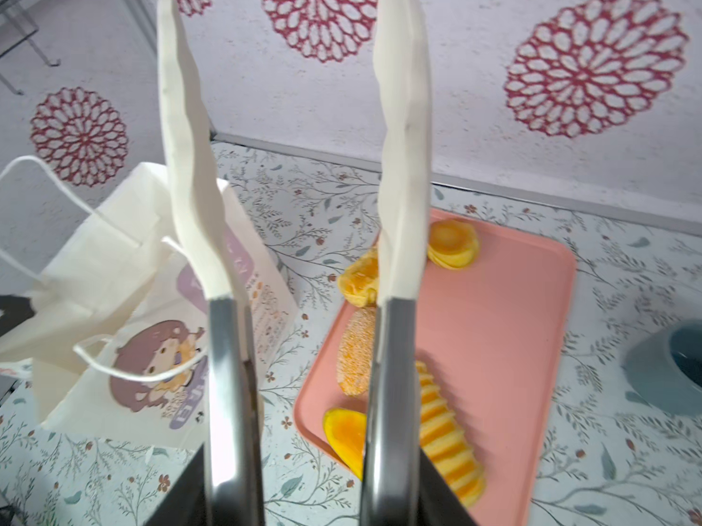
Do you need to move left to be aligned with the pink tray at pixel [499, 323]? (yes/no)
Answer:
no
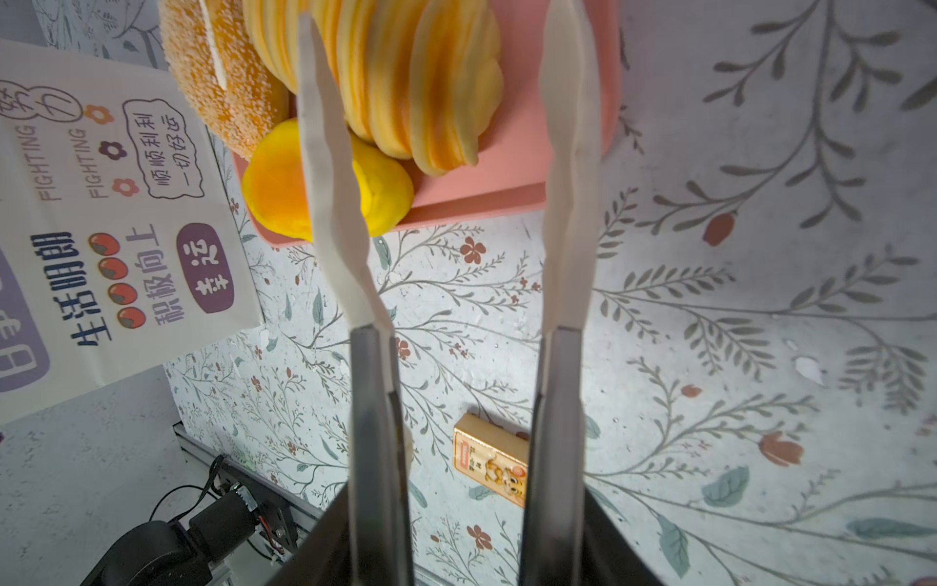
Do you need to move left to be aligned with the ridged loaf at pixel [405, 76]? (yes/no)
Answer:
yes
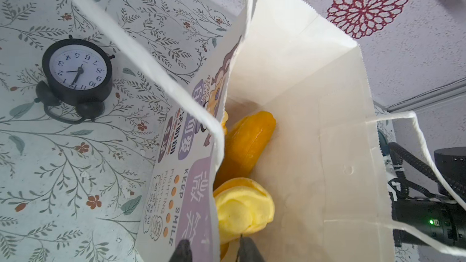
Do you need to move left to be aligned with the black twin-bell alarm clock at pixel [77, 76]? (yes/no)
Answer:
yes
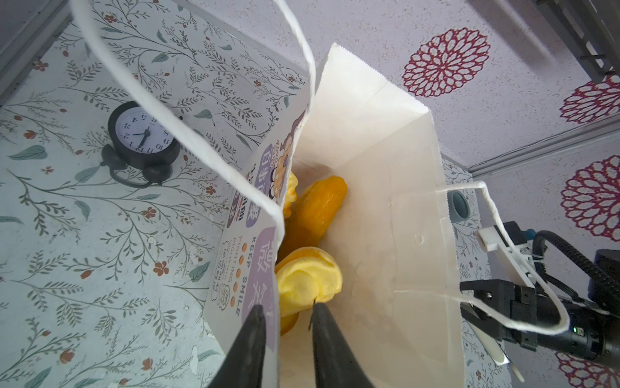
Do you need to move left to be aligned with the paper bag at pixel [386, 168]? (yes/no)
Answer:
no
